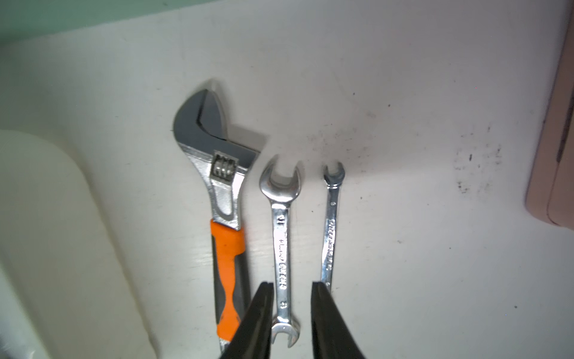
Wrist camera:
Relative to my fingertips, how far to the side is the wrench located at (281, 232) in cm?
left 0.6 cm
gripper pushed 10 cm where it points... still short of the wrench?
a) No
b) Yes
a
